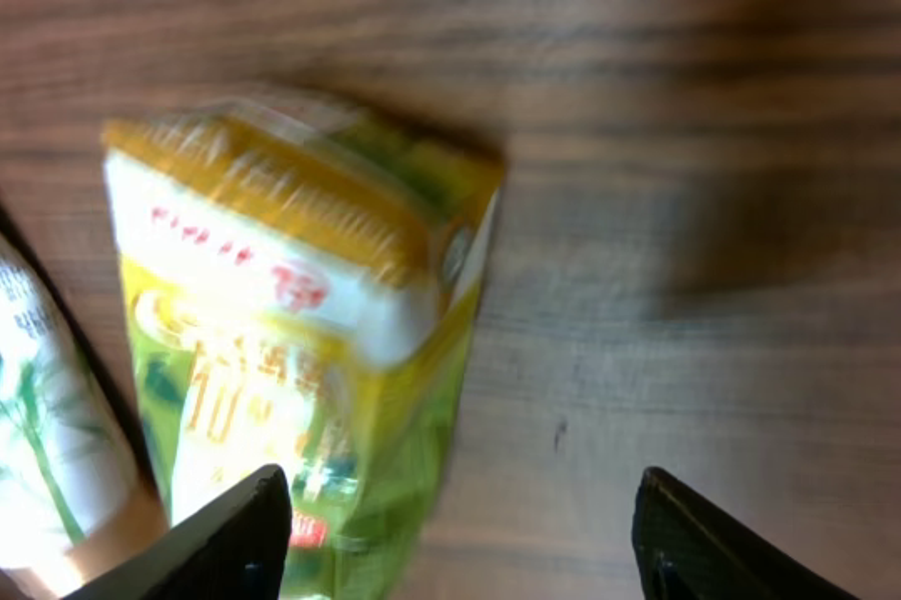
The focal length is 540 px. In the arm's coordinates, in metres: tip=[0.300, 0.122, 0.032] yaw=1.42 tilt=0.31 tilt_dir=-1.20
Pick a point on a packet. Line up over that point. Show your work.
Packet: pixel (302, 214)
Where the gripper would land: (504, 359)
Offset right in the picture ≈ -0.028 m
Offset up in the picture ≈ 0.046 m
Picture right, in the arm's axes = (cos(yaw), sin(yaw)) = (cos(1.42), sin(1.42)) = (0.150, 0.989)
Picture up, in the arm's axes = (-sin(yaw), cos(yaw)) = (-0.989, 0.150)
Move = offset right × picture right + offset up × picture up = -0.028 × (0.150, 0.989) + 0.046 × (-0.989, 0.150) = (-0.050, -0.021) m
Target = tip + move = (0.300, 0.122) + (-0.050, -0.021) = (0.250, 0.101) m
Distance to move = √((-0.050)² + (-0.021)²) = 0.054 m
Lined up to begin with (within 0.02 m)? 0.054 ≥ 0.02, so no
